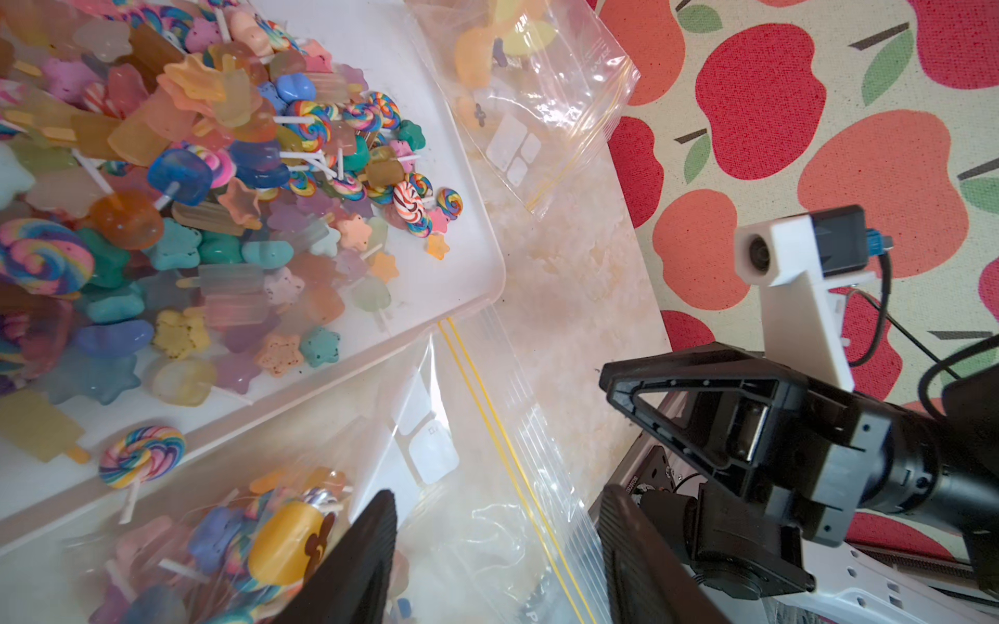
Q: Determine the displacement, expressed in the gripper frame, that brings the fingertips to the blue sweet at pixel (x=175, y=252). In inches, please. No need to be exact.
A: Left 6 inches, then up 1 inch, then forward 3 inches
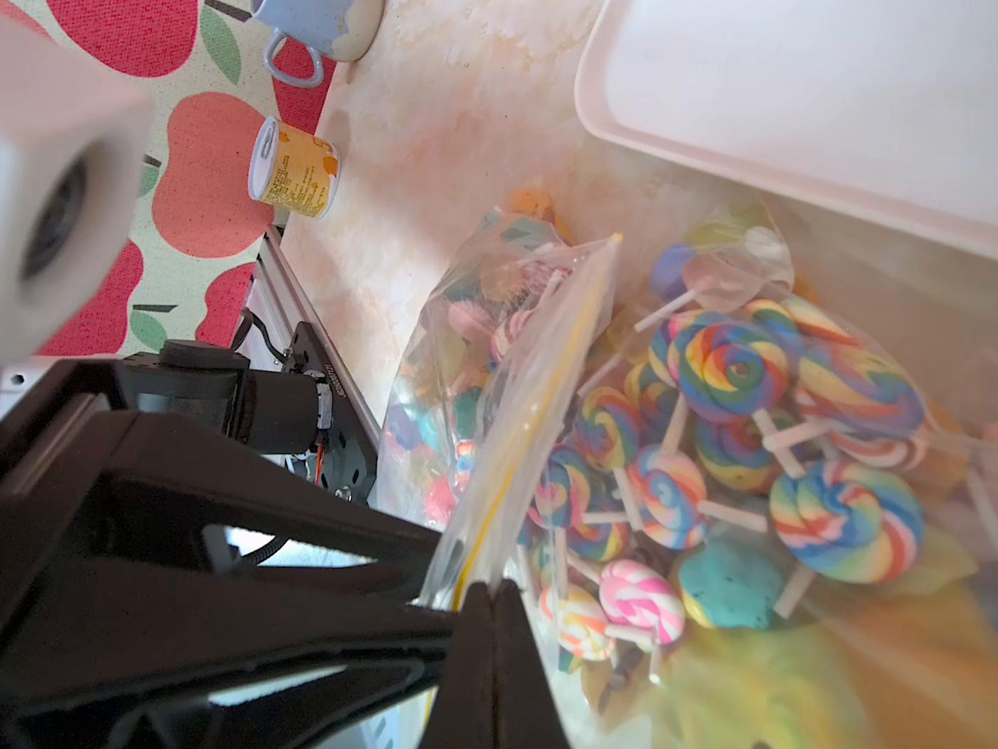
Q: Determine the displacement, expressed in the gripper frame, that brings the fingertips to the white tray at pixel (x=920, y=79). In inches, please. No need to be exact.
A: Right 5 inches, then up 4 inches, then forward 4 inches
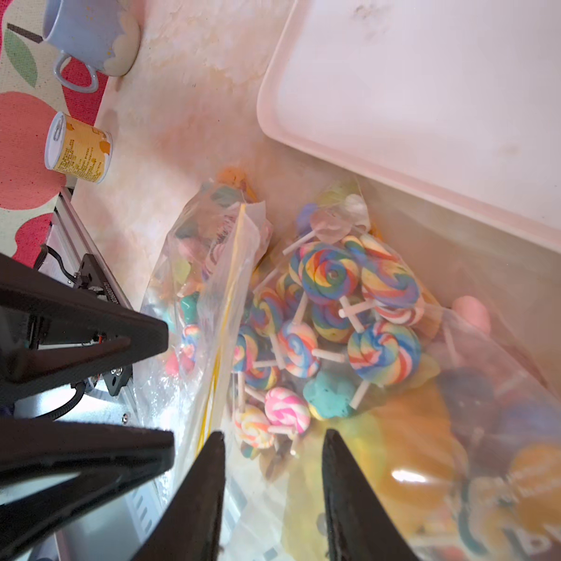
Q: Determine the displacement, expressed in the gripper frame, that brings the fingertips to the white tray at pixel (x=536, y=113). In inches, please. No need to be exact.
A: Right 5 inches, then up 3 inches, then forward 4 inches
